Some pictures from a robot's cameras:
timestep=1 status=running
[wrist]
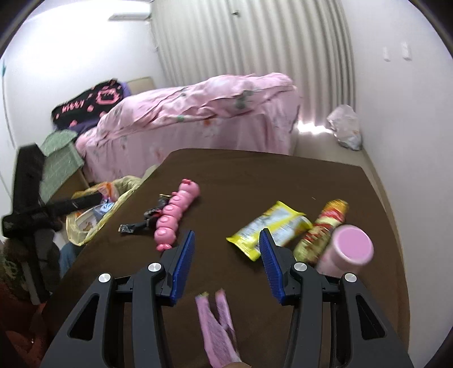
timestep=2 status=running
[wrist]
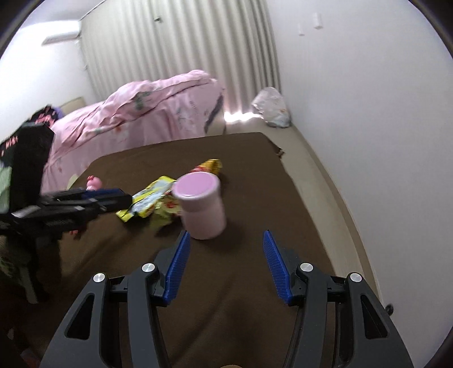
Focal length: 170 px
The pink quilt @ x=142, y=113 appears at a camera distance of 49.2 cm.
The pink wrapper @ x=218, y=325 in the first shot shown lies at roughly 13.7 cm from the camera.
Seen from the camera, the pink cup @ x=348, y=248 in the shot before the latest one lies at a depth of 13.8 cm.
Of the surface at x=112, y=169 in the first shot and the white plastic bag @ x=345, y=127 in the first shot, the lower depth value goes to the surface at x=112, y=169 in the first shot.
